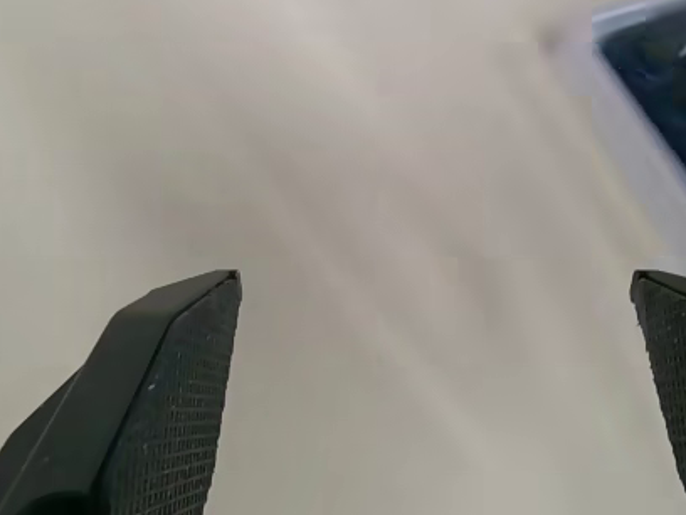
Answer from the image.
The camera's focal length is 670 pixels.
The spot at (120, 377) appears at a camera distance of 67 mm.
The camera sees the spot at (123, 367) at a depth of 68 mm.
The actual distance between the spot at (342, 93) and the spot at (648, 275) is close to 127 mm.
The spot at (639, 106) sits 214 mm from the camera.
As far as I can tell, the spot at (397, 177) is 196 mm from the camera.
